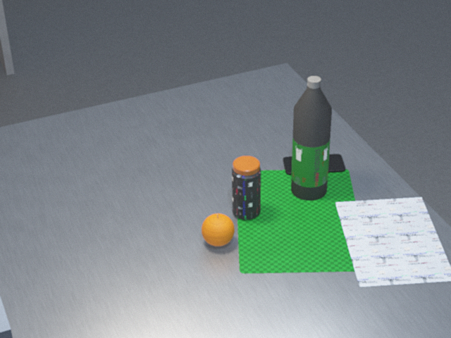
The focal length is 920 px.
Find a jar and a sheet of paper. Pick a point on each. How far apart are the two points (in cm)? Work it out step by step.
Jar: pixel (246, 187), depth ≈ 208.7 cm
Sheet of paper: pixel (392, 242), depth ≈ 207.5 cm
Difference across the image ≈ 35.4 cm
Depth difference = 208.7 - 207.5 = 1.2 cm
Distance = √(difference across the image² + depth difference²) = √(35.4² + 1.2²) = 35.4 cm
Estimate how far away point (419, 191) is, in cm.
380.6
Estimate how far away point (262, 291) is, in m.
1.95
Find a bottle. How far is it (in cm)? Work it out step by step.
Pixel: (311, 143)
Edge pixels: (292, 137), (330, 139)
Size in the image = √((330 - 292)² + (139 - 137)²) = 38 px
Actual size ≈ 8.6 cm
Depth = focal length · actual size / size in the image = 920 · 8.6 / 38 = 208.2 cm
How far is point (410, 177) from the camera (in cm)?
388.3
